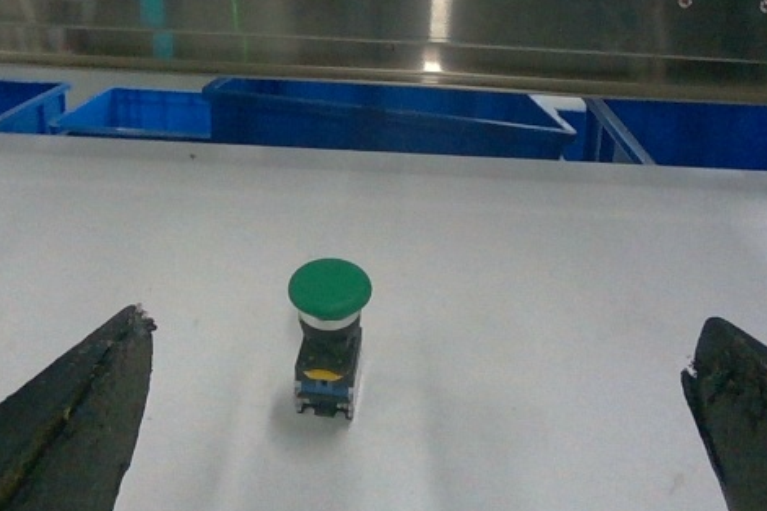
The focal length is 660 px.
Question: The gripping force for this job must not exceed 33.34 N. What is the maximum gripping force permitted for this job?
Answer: The maximum permitted gripping force is 33.34 N.

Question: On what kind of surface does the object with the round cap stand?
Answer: It stands on a flat white surface.

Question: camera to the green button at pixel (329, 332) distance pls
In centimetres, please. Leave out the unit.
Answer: 29.9

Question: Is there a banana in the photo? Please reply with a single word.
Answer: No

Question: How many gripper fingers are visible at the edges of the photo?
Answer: Two fingers

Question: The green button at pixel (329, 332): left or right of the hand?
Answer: left

